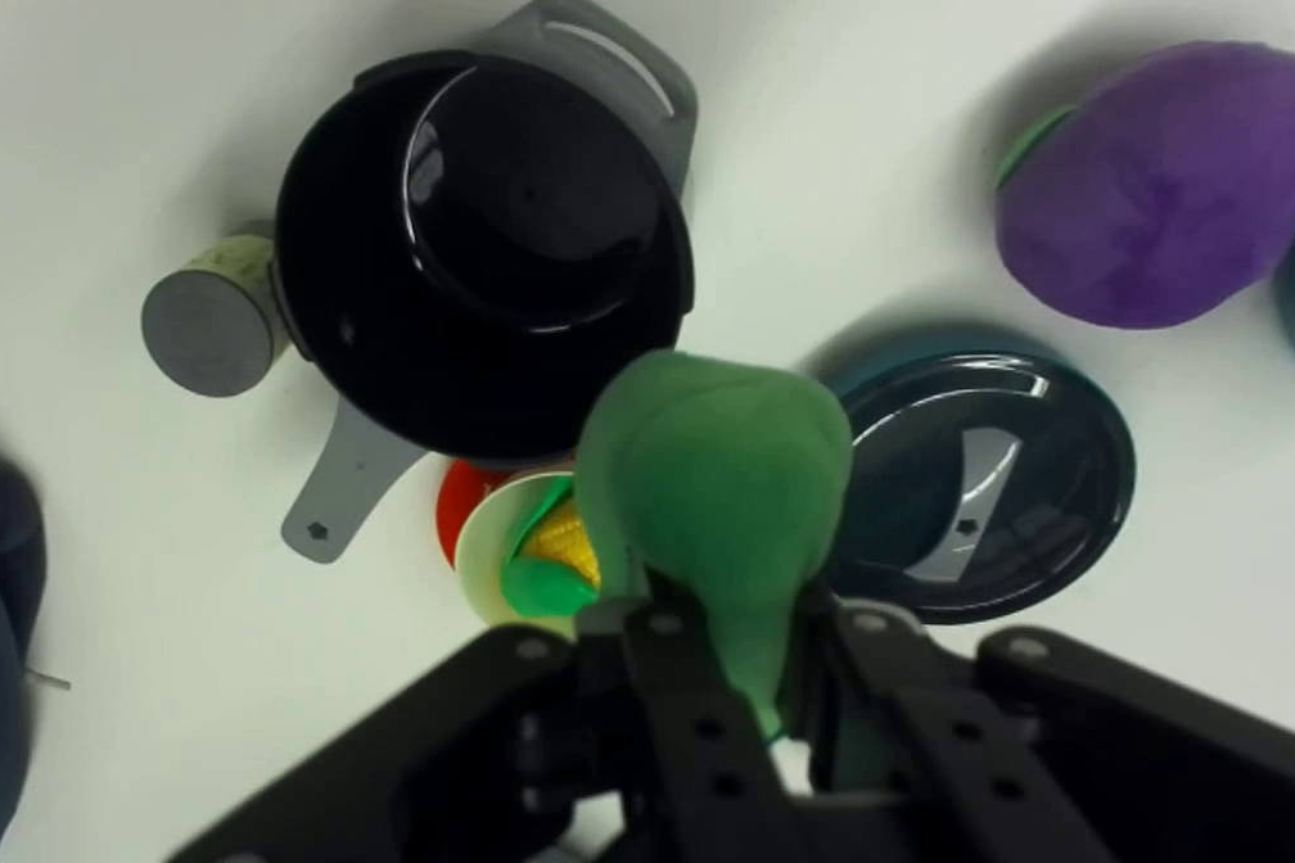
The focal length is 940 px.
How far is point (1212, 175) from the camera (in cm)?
23.7
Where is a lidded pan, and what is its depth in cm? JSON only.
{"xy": [979, 515], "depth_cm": 31.9}
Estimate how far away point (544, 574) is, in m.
0.34
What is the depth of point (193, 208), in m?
0.34
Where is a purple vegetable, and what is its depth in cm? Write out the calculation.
Position in the image: (1167, 188)
Endpoints: (1101, 84), (1255, 283)
Size in pixels = sqrt((1255 - 1101)^2 + (283 - 84)^2) = 252 px
Real size ≈ 6.7 cm
Depth = focal length * real size / size in pixels = 940 * 6.7 / 252 = 25.0 cm
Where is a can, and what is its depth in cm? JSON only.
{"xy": [208, 333], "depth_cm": 29.7}
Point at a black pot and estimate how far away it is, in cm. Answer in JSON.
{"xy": [351, 270], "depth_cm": 29.3}
